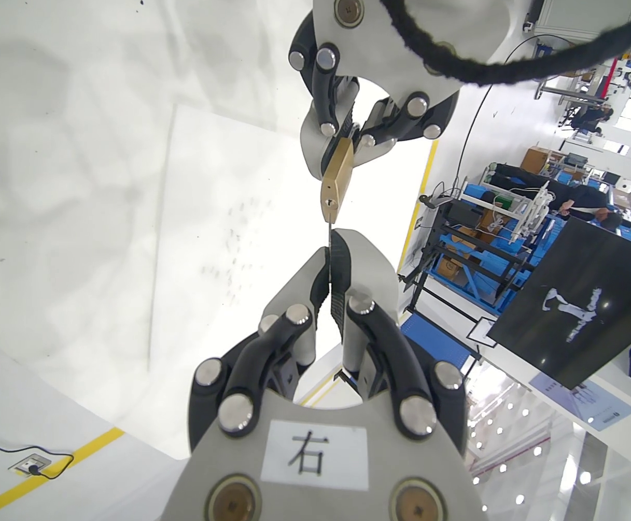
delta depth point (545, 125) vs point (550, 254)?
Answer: 255 cm.
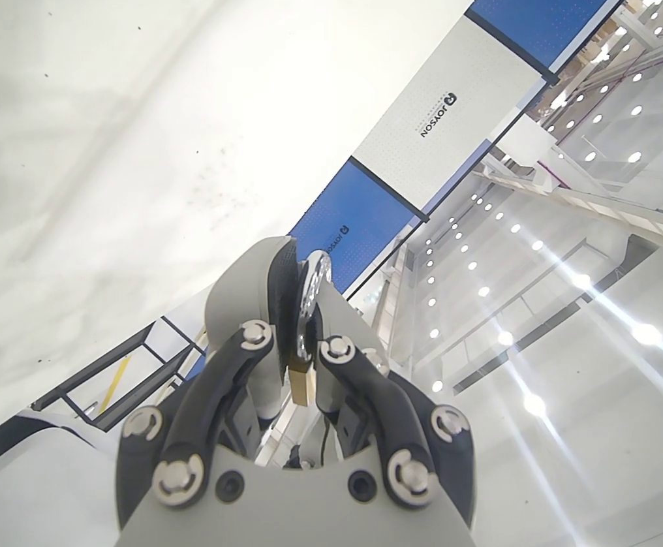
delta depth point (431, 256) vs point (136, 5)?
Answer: 1187 cm.
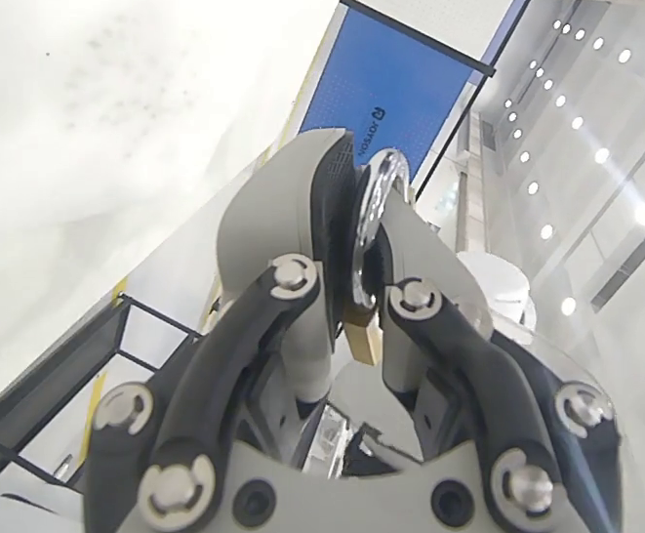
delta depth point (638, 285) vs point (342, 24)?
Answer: 519 cm.
